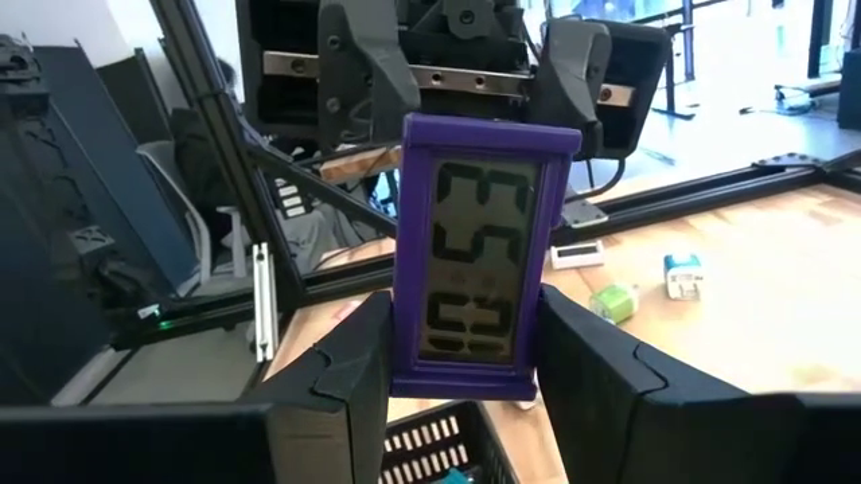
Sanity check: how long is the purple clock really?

0.059 m.

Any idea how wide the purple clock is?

0.031 m.

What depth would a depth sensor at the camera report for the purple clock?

0.092 m.

